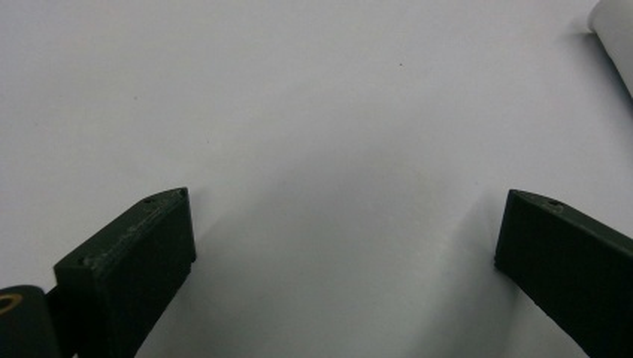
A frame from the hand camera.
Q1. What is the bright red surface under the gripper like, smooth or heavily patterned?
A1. It's not red; it's pale grey or white, and smooth.

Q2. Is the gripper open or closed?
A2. Open

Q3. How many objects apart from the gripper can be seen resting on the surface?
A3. One

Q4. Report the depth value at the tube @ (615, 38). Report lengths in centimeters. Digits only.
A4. 13

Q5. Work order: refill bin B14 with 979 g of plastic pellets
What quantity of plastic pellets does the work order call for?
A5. 979 g

